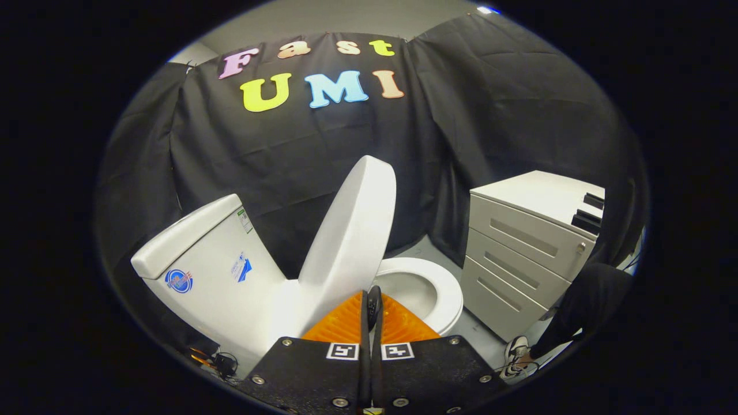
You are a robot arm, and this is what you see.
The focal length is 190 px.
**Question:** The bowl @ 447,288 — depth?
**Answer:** ~354 millimetres

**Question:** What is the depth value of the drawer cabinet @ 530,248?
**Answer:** ~306 millimetres

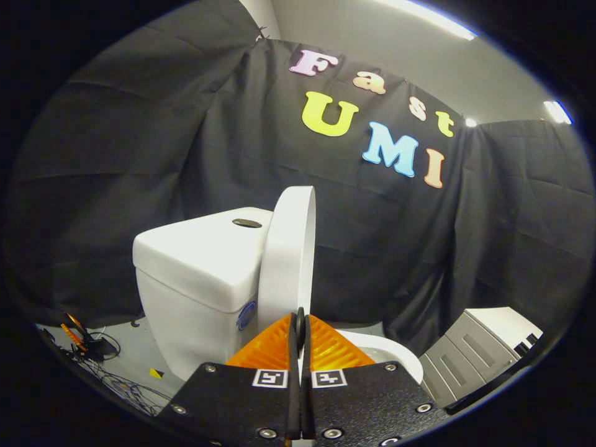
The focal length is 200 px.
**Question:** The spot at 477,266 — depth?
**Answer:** ~745 millimetres

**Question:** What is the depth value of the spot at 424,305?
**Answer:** ~931 millimetres

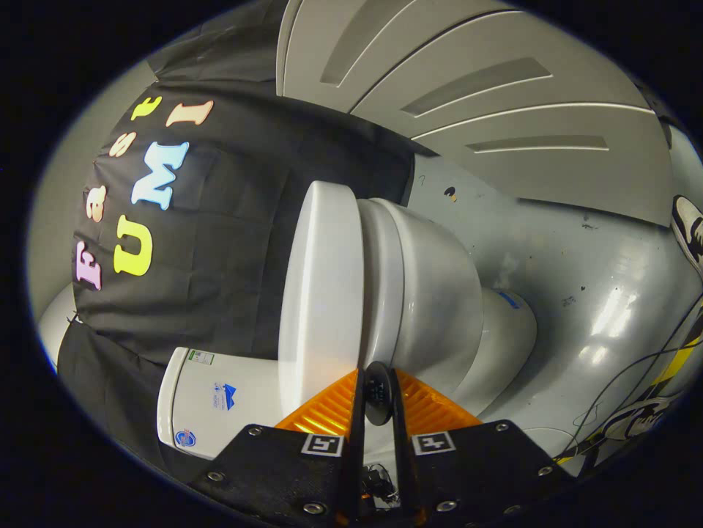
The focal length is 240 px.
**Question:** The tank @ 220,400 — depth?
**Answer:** ~311 millimetres

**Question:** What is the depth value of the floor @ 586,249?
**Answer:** ~292 millimetres

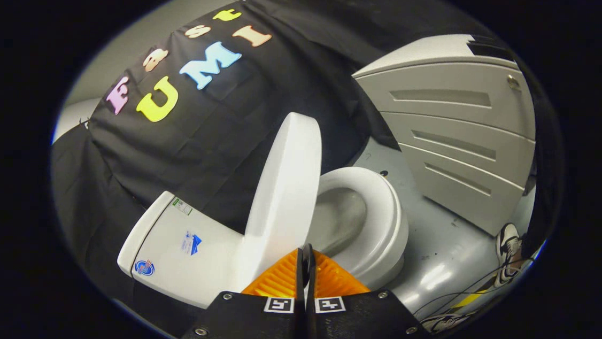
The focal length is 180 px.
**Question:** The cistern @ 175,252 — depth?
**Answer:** ~252 millimetres

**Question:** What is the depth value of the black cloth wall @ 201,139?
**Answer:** ~863 millimetres

